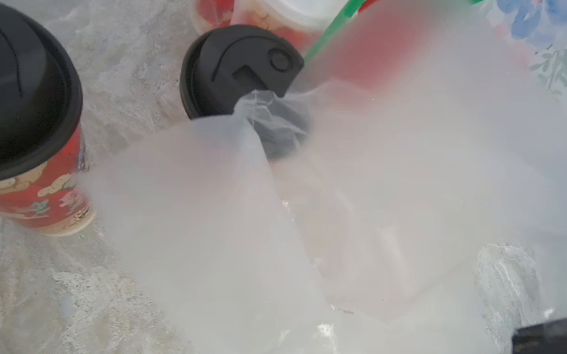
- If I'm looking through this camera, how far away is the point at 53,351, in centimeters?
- 26.9 centimetres.
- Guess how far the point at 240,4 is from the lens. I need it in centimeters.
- 30.5 centimetres.
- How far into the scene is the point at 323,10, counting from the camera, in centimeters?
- 25.2 centimetres.
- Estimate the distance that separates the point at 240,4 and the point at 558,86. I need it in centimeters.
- 55.3 centimetres.
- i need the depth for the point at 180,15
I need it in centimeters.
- 41.8 centimetres.
